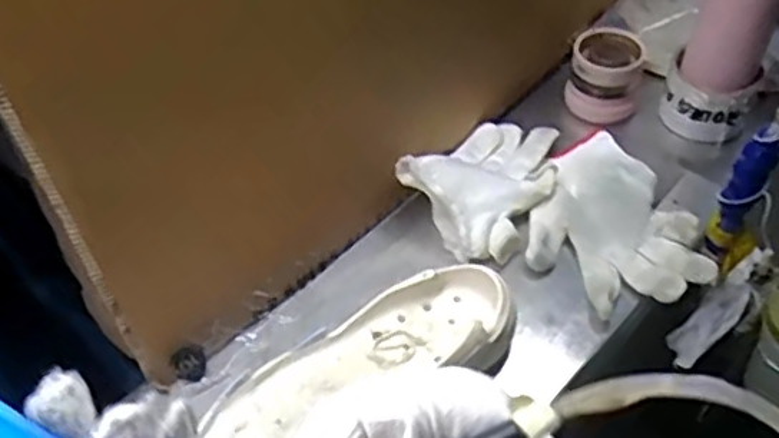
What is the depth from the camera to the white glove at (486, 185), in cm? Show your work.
Edges: (395, 177), (554, 177)
Physical size parallel to the image plane: about 13.6 cm
Apparent size = 554 - 395 = 159 px
Focal length: about 820 px
Distance from the camera = focal length * physical size / apparent size = 820 * 13.6 / 159 = 70.1 cm
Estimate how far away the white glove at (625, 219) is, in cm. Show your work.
Edges: (549, 159), (677, 298)
Physical size parallel to the image plane: about 15.5 cm
Apparent size = sqrt((677 - 549)^2 + (298 - 159)^2) = 189 px
Distance from the camera = focal length * physical size / apparent size = 820 * 15.5 / 189 = 67.2 cm
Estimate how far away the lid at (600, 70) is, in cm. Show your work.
Edges: (604, 26), (604, 125)
Physical size parallel to the image plane: about 9.3 cm
Apparent size = 125 - 26 = 99 px
Distance from the camera = focal length * physical size / apparent size = 820 * 9.3 / 99 = 77.0 cm
